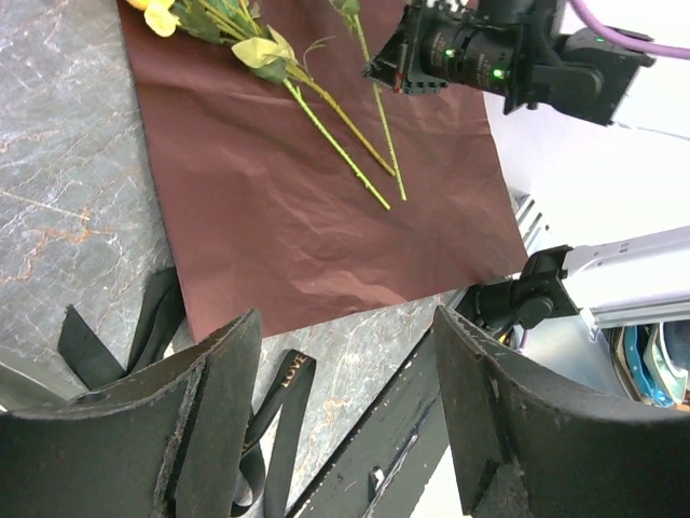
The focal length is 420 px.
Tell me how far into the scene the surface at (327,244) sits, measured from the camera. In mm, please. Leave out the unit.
478

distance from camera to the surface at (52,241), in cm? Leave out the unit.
32.0

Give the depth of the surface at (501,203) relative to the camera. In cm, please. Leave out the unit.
71.7

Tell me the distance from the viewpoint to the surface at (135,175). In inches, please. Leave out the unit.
14.6

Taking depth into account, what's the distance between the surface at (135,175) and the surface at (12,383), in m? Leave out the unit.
0.188

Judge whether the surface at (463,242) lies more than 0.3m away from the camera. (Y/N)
Y

